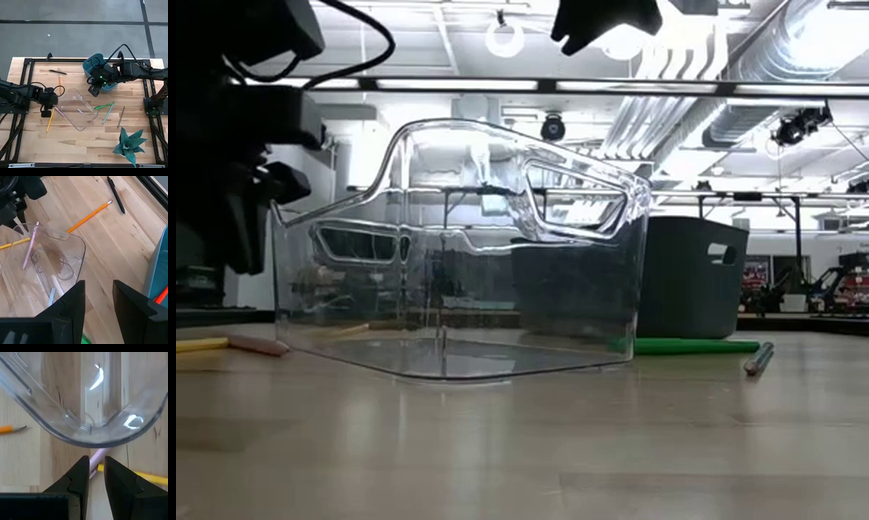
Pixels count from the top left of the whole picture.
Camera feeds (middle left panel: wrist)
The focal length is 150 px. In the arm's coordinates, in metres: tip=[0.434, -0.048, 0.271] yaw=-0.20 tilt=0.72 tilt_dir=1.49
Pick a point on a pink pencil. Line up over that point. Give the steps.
Pink pencil: pixel (30, 246)
Spot straight below the gripper: (102, 307)
Offset right in the picture ≈ -0.200 m
Offset up in the picture ≈ 0.166 m
Picture right, in the arm's axes = (cos(yaw), sin(yaw)) = (cos(-0.20), sin(-0.20)) = (0.980, -0.199)
Picture up, in the arm's axes = (-sin(yaw), cos(yaw)) = (0.199, 0.980)
Move = offset right × picture right + offset up × picture up = -0.200 × (0.980, -0.199) + 0.166 × (0.199, 0.980) = (-0.163, 0.202) m
Goal = tip + move = (0.434, -0.048) + (-0.163, 0.202) = (0.271, 0.154) m
Length of the move = √((-0.163)² + 0.202²) = 0.260 m
Lined up to begin with (within 0.02 m)? 0.260 ≥ 0.02, so no
